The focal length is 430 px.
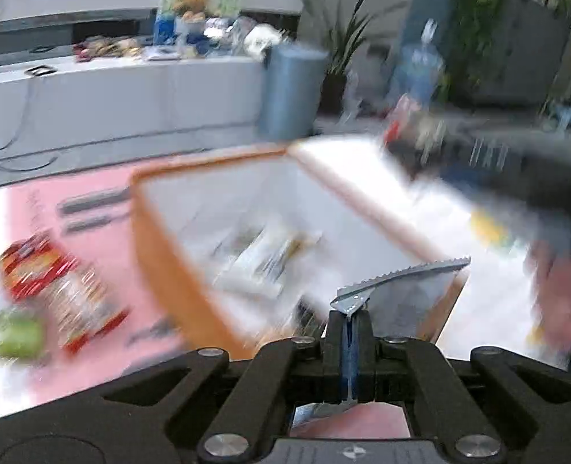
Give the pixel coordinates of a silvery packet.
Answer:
(398, 275)

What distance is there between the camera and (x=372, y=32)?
2251 mm

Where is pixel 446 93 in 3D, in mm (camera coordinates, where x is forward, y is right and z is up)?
(2752, 1112, 982)

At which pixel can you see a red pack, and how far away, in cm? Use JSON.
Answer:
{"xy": [59, 289], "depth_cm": 37.2}

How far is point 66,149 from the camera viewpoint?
151.2cm

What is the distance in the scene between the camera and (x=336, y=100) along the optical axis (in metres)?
2.089

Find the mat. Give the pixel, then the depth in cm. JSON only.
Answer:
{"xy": [82, 238], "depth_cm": 48.2}

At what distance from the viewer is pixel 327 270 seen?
490mm

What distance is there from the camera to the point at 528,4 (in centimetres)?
232.7

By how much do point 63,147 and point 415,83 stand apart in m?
1.920

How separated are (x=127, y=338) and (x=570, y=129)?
3891 mm

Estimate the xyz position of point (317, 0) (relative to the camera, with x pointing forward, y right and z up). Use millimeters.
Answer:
(1970, 127, 1181)

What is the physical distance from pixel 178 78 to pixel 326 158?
1.103 m

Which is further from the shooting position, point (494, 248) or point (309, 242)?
point (494, 248)

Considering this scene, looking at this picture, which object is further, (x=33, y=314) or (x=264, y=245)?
(x=264, y=245)

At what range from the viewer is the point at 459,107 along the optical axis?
2747mm

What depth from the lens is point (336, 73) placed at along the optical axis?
6.621 ft

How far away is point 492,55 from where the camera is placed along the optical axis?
8.049 ft

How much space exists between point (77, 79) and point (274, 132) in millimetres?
860

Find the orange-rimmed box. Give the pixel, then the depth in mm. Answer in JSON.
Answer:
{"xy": [163, 261], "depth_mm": 350}

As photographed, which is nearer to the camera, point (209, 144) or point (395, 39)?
point (209, 144)
